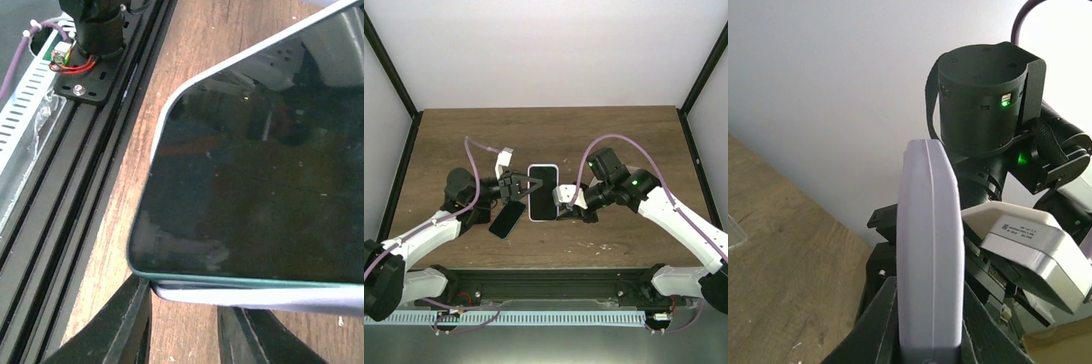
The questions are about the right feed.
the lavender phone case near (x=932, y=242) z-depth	5.9 cm
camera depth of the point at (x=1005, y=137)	21.3 cm
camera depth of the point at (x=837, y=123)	71.3 cm
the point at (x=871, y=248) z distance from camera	73.7 cm
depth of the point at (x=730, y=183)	54.4 cm
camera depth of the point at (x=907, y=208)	6.3 cm
